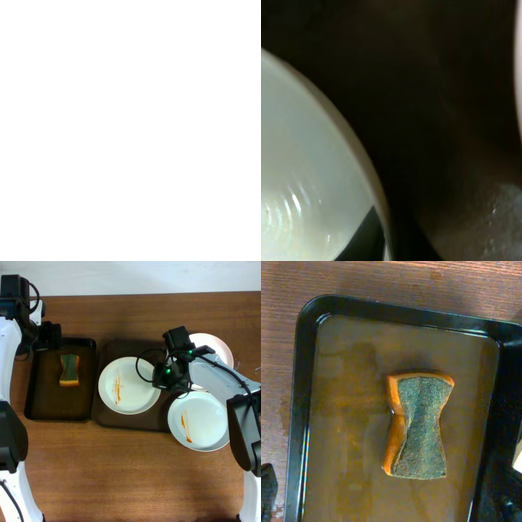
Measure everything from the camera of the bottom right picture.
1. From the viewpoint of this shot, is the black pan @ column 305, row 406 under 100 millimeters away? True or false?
false
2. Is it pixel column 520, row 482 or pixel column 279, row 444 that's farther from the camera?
pixel column 279, row 444
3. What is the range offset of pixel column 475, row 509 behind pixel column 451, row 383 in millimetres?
43 millimeters
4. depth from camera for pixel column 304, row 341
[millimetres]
188 millimeters
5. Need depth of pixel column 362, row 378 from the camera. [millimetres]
217 millimeters
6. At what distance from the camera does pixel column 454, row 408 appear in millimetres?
233 millimeters
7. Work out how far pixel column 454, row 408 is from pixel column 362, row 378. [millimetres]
95 millimeters
